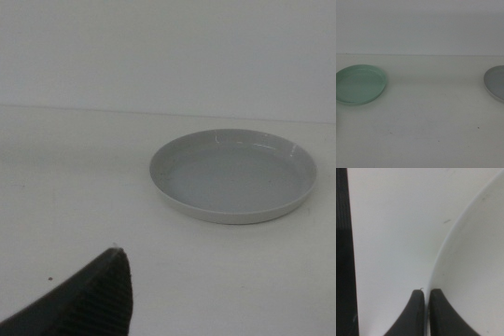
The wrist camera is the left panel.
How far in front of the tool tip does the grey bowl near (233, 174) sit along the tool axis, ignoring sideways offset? 34.8 centimetres
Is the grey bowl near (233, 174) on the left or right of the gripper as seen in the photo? left
